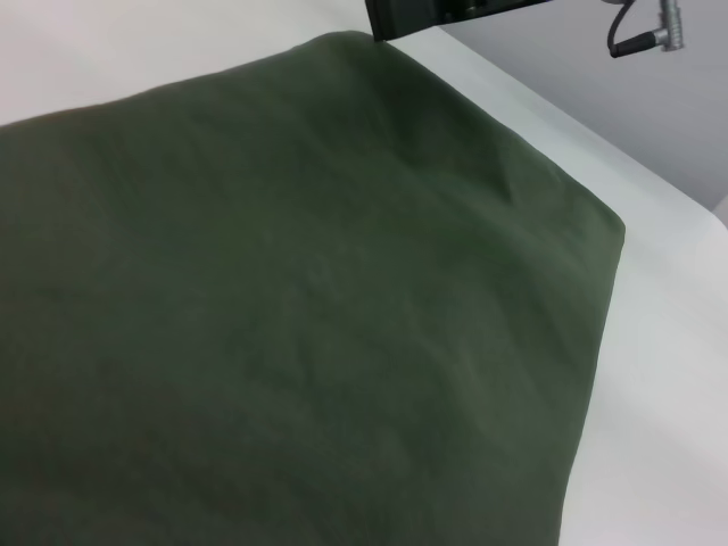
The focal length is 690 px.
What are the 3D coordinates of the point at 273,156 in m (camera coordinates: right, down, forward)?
(-0.040, -0.059, 0.336)

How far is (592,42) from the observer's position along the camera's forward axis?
756mm

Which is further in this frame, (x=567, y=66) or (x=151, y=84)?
(x=567, y=66)

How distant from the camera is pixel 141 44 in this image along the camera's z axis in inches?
15.26

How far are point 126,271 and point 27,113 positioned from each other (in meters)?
0.102

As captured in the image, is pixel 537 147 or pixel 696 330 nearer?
pixel 696 330

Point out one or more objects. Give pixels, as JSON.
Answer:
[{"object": "shirt", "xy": [286, 320]}]

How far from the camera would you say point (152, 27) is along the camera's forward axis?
41.1cm

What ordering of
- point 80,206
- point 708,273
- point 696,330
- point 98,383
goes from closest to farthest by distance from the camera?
point 98,383, point 80,206, point 696,330, point 708,273

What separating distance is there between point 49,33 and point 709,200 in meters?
0.687

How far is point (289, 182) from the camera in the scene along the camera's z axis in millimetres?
330

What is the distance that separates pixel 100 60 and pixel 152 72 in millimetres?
28

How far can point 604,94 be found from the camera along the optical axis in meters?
0.772

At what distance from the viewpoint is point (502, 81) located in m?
0.722

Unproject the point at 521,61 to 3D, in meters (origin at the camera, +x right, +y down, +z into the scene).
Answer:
(0.186, -0.244, 0.788)

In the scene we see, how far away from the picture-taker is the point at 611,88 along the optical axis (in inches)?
30.20

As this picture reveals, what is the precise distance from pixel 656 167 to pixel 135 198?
667 mm

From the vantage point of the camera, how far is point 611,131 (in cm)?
78.2
